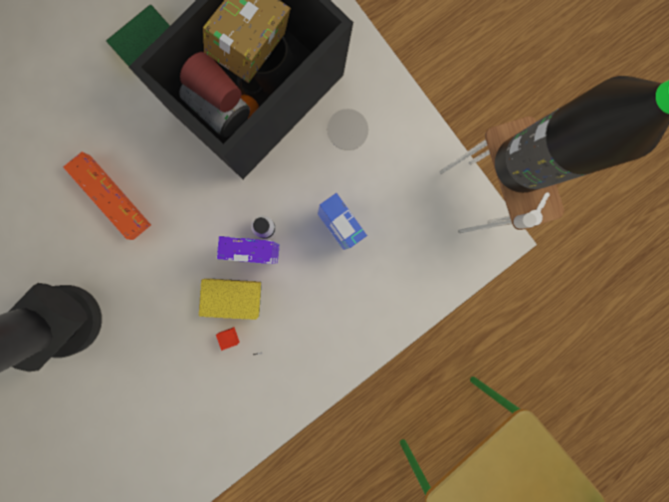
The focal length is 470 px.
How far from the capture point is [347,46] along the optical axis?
84.0 centimetres

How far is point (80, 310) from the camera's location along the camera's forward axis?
0.876 metres

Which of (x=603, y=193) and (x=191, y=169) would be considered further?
(x=603, y=193)

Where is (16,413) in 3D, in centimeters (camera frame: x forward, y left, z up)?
(93.3, 61.9, -31.7)

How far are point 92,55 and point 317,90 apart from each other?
0.462 meters

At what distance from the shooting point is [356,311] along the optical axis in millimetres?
973

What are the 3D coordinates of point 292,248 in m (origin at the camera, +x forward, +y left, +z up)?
(0.968, 0.086, 0.005)

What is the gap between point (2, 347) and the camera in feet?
2.175

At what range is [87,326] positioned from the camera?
2.983 ft

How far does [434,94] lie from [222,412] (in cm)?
151.6

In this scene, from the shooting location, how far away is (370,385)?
1899 mm

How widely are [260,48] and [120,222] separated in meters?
0.431

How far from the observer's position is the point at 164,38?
2.442 feet

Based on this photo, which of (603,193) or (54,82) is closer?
(54,82)

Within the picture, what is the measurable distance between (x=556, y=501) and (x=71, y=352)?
143.6 centimetres

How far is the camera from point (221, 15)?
2.386 feet

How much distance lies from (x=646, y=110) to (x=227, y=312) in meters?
0.736

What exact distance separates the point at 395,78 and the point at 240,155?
388mm

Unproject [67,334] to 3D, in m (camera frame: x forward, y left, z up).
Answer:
(0.831, 0.464, -0.144)

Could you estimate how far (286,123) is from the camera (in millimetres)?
898
